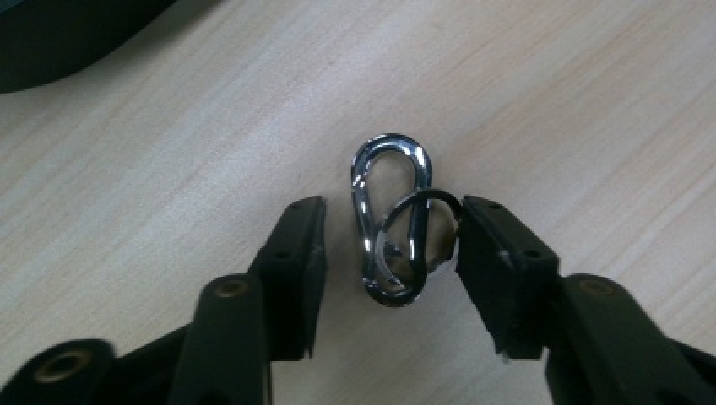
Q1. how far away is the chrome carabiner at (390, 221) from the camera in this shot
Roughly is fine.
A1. Approximately 105 mm

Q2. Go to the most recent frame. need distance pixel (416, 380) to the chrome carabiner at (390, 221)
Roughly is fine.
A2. Approximately 53 mm

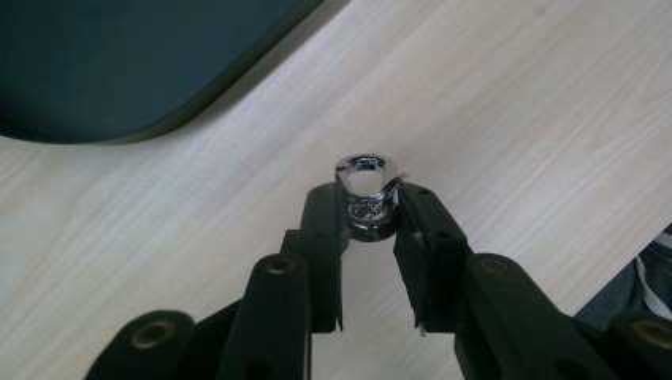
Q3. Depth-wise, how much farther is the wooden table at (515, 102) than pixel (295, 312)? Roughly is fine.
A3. Approximately 132 mm

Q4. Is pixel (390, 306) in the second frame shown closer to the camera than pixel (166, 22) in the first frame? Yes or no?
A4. No

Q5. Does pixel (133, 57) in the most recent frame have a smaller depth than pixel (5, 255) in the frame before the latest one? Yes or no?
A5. No

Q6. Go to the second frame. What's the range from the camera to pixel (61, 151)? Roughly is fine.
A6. Approximately 164 mm

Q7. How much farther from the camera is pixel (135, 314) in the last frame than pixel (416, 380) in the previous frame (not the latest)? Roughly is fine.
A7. 61 mm

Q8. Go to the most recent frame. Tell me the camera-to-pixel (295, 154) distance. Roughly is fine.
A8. Approximately 178 mm

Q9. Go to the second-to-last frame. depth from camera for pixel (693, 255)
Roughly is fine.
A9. Approximately 123 mm

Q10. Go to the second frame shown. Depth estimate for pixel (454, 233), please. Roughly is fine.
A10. Approximately 78 mm

